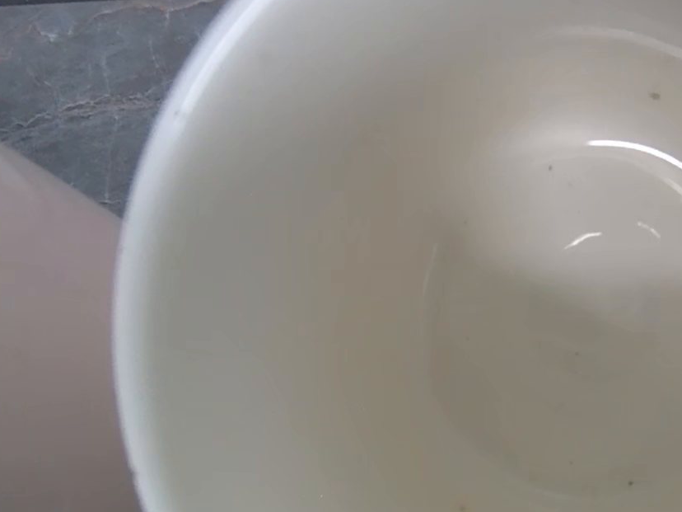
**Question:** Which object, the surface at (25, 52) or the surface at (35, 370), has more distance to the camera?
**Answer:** The surface at (25, 52) sits farther back.

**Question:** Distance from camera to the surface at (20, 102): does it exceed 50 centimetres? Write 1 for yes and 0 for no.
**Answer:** 0

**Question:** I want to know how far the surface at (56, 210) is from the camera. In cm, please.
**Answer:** Maybe 9.3 centimetres.

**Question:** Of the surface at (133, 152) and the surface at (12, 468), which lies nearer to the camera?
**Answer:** Looks like the surface at (12, 468).

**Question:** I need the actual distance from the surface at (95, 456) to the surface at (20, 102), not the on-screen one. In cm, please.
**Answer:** Around 23.4 centimetres, point to point.

